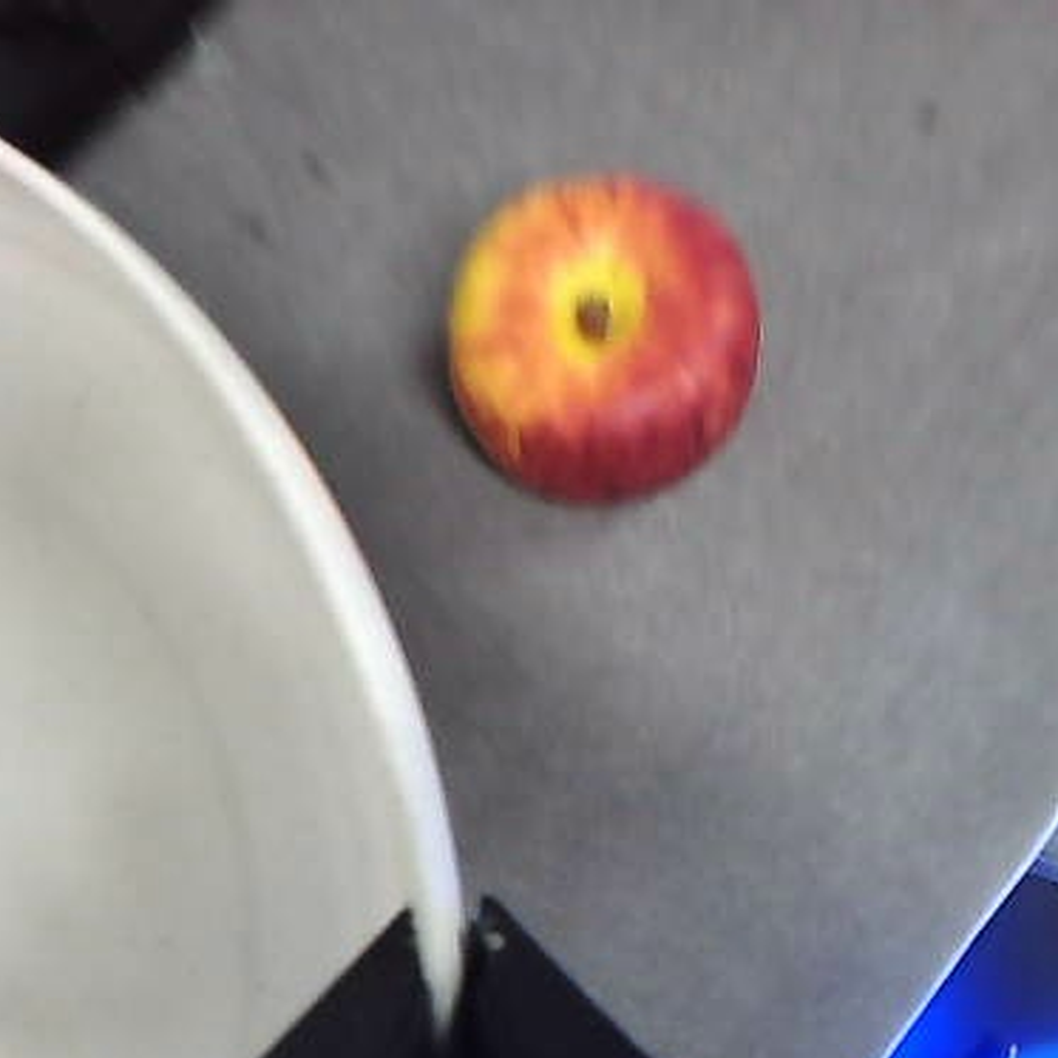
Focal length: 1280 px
Ignore everything else; how wide is the apple in inches?
Answer:
3.0 inches.
